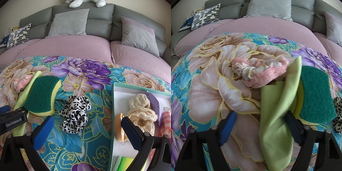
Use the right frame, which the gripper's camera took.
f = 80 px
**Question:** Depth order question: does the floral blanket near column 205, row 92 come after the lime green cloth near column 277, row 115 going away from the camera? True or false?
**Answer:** true

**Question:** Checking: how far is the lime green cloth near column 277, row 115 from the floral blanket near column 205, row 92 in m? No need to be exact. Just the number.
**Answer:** 0.13

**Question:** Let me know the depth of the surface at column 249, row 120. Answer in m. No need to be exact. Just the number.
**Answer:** 0.11

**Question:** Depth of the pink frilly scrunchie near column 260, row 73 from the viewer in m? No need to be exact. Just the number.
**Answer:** 0.11

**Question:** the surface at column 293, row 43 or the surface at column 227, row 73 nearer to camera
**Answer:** surface at column 227, row 73

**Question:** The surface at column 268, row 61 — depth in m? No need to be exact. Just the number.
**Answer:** 0.12

